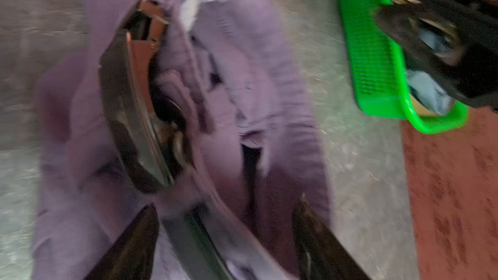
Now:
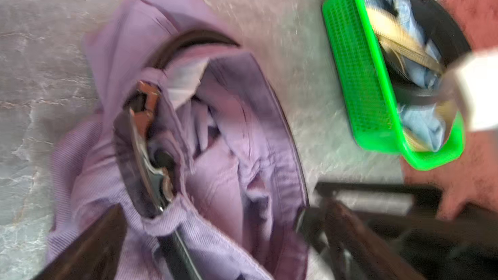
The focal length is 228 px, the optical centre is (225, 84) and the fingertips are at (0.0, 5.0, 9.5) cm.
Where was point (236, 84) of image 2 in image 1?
[242, 33]
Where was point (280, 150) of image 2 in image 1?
[294, 105]
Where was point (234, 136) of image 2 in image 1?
[236, 87]
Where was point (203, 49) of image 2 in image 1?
out of view
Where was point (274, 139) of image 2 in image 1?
[288, 94]
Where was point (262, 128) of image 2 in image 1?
[272, 82]
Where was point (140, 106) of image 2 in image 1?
[141, 33]
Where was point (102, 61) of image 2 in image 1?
out of view
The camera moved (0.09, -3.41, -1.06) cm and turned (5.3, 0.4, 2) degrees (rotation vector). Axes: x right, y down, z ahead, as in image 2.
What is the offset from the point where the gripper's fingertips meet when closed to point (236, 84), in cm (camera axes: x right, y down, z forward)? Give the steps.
In image 1: (242, 33)
Lens distortion: small, but non-square pixels can throw off triangulation
Depth ~ 29.1 cm
Right of the camera = (x - centre x) * depth / focal length = (236 - 225) * 29.1 / 228 = 1.4 cm
Down from the camera = (y - centre y) * depth / focal length = (84 - 84) * 29.1 / 228 = 0.0 cm
From the fingertips = (right, down, depth) - fingertips = (1.4, 0.0, 29.1) - (0.0, 5.0, 9.5) = (1.4, -5.0, 19.6) cm
Would closing now pinch that exact spot? no
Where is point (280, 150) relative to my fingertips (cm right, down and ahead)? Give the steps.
In image 1: (294, 105)
Lens distortion: small, but non-square pixels can throw off triangulation
Depth ~ 30.8 cm
Right of the camera ~ 7.4 cm
Down from the camera ~ 8.3 cm
From the fingertips = (right, down, depth) - fingertips = (7.4, 8.3, 30.8) - (0.0, 5.0, 9.5) = (7.4, 3.3, 21.3) cm
Would closing now pinch that exact spot? no
